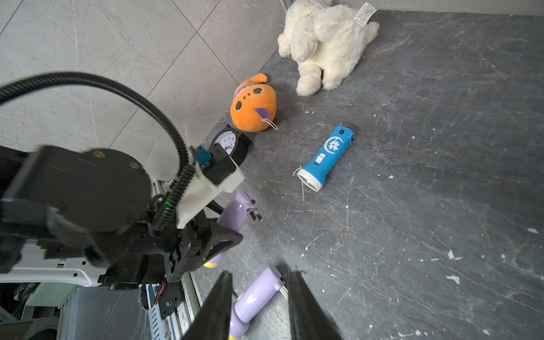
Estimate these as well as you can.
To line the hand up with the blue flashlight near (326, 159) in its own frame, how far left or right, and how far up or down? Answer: It's 10.8 cm to the right and 4.2 cm down.
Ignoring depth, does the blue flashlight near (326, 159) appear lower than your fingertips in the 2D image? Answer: No.
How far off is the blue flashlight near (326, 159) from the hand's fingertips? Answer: Around 26.5 cm to the blue flashlight near (326, 159).
